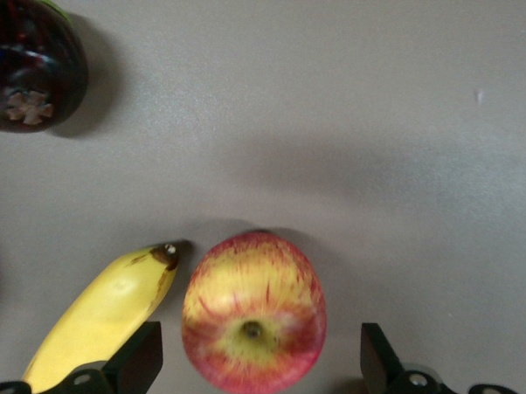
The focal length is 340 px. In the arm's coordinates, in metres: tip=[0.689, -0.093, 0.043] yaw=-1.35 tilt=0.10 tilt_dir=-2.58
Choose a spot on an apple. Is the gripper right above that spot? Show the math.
Apple: pixel (253, 310)
Spot straight below the gripper: (261, 341)
Gap right in the picture ≈ -0.003 m
Gap up in the picture ≈ 0.025 m
Picture right, in the arm's axes = (cos(yaw), sin(yaw)) = (cos(-1.35), sin(-1.35)) = (0.219, -0.976)
Picture up, in the arm's axes = (-sin(yaw), cos(yaw)) = (0.976, 0.219)
Move = gap right × picture right + gap up × picture up = -0.003 × (0.219, -0.976) + 0.025 × (0.976, 0.219) = (0.024, 0.008) m
New position = tip + move = (0.689, -0.093) + (0.024, 0.008) = (0.713, -0.085) m
Distance to move = √(0.024² + 0.008²) = 0.025 m
Lined up (within 0.02 m)? 0.025 ≥ 0.02, so no
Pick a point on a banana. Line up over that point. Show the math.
Banana: pixel (100, 318)
Spot straight below the gripper: (261, 341)
Gap right in the picture ≈ -0.083 m
Gap up in the picture ≈ 0.007 m
Picture right, in the arm's axes = (cos(yaw), sin(yaw)) = (cos(-1.35), sin(-1.35)) = (0.219, -0.976)
Picture up, in the arm's axes = (-sin(yaw), cos(yaw)) = (0.976, 0.219)
Move = gap right × picture right + gap up × picture up = -0.083 × (0.219, -0.976) + 0.007 × (0.976, 0.219) = (-0.011, 0.083) m
New position = tip + move = (0.689, -0.093) + (-0.011, 0.083) = (0.678, -0.010) m
Distance to move = √((-0.011)² + 0.083²) = 0.084 m
Lined up before the move (within 0.02 m)? 0.084 ≥ 0.02, so no
